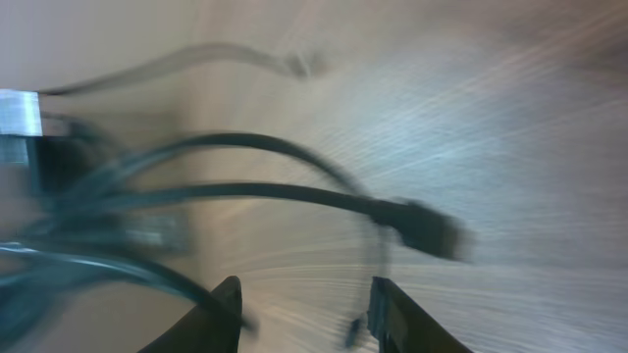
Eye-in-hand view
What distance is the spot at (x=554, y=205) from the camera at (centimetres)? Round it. Depth: 13 centimetres.
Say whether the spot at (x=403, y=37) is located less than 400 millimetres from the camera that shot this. Yes
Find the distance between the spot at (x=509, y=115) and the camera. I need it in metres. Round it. Approximately 0.15 metres.
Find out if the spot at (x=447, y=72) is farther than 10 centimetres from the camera Yes
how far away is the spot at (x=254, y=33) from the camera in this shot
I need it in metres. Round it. It's roughly 0.37 metres from the lens.
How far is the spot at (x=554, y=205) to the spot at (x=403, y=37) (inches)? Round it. Close to 5 inches.
